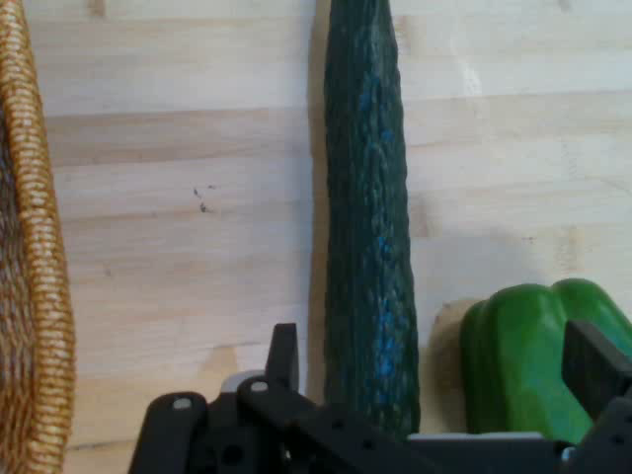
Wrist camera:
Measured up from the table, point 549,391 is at 0.053 m.
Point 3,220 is 0.016 m above the table.
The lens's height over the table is 0.267 m.
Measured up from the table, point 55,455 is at 0.073 m.
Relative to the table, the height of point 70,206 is 0.000 m.
